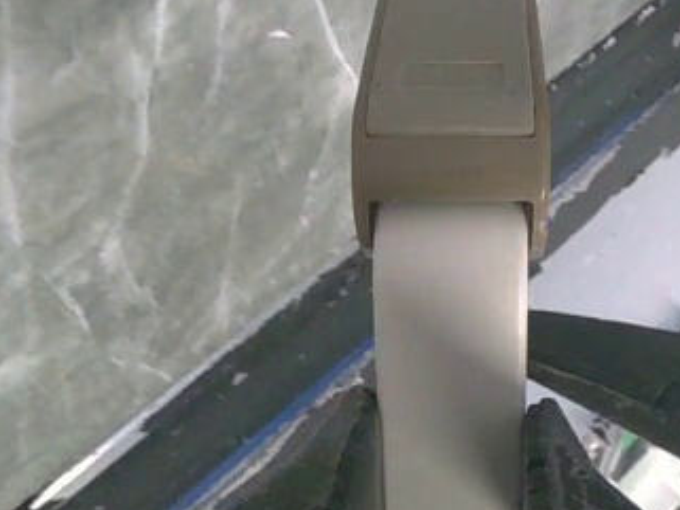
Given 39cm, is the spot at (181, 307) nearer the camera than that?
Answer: yes
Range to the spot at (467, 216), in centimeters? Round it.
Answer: 13cm
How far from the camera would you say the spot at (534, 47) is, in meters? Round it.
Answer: 0.15m
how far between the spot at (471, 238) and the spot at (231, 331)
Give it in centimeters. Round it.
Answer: 15cm
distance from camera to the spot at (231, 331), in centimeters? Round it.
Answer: 27cm
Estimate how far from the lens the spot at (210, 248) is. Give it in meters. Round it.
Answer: 0.24m
